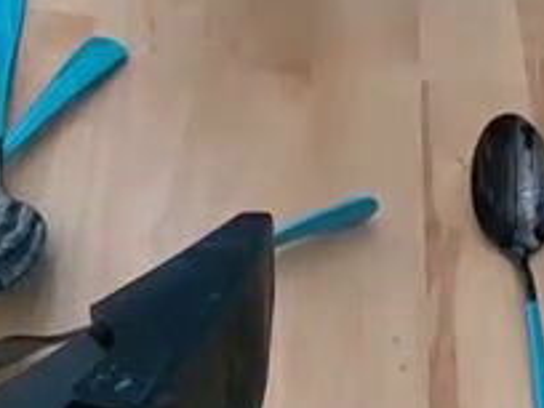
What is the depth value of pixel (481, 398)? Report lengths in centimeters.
28.3 centimetres
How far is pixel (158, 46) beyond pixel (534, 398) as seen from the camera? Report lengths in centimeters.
8.4 centimetres
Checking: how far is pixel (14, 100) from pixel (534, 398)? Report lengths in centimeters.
22.3 centimetres
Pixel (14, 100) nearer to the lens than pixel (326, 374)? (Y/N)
N
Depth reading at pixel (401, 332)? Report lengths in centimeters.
29.5 centimetres
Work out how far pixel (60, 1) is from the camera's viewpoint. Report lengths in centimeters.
38.0 centimetres
